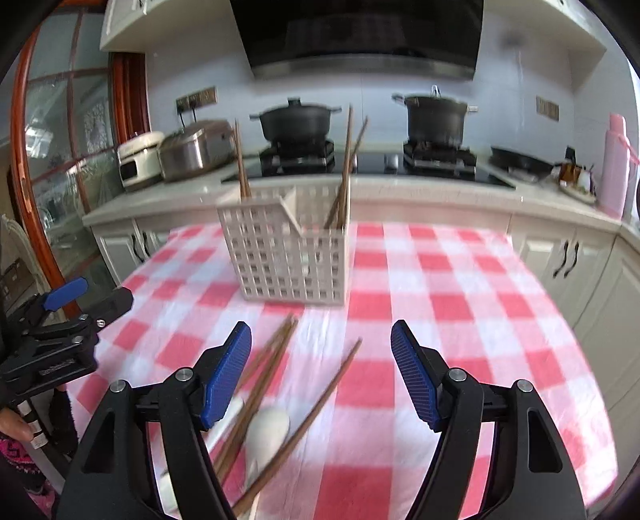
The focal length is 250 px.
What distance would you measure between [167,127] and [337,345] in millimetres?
1417

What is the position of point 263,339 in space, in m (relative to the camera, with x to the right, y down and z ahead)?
(-0.069, 0.088, 0.279)

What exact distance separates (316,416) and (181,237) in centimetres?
55.5

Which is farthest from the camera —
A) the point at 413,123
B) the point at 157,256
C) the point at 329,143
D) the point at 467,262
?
the point at 329,143

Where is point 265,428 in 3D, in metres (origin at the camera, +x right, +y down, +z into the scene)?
(-0.049, 0.143, 0.178)

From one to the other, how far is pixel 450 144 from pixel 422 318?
58.9 cm

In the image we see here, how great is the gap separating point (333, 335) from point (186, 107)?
131.3 cm

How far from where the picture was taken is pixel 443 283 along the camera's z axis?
34.3 centimetres

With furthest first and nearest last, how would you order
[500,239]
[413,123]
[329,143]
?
[329,143] → [413,123] → [500,239]

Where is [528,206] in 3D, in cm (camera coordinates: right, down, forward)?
(49.9, -14.0, 42.9)

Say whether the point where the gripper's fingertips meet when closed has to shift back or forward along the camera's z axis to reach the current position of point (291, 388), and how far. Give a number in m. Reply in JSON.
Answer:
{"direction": "forward", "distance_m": 0.092}

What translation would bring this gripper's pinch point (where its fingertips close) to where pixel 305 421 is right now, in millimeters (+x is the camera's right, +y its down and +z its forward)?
(-15, 103, 59)

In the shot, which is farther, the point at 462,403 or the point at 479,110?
the point at 479,110

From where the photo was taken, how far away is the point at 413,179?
0.51 meters

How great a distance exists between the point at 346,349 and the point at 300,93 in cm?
104.6

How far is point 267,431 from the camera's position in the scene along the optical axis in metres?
0.17

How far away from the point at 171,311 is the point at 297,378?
0.757 feet

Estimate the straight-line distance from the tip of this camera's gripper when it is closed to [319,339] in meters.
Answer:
0.15

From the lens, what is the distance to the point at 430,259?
399mm

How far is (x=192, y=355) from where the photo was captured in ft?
0.84

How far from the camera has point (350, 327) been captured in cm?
28.7

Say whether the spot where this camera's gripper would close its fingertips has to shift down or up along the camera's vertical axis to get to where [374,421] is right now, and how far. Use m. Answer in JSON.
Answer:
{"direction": "down", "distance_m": 0.103}

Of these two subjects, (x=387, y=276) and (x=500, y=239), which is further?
(x=500, y=239)

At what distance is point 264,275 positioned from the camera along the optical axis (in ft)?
1.00

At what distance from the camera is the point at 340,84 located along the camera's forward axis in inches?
33.00

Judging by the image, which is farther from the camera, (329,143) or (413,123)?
(329,143)

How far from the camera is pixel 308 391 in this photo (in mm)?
218
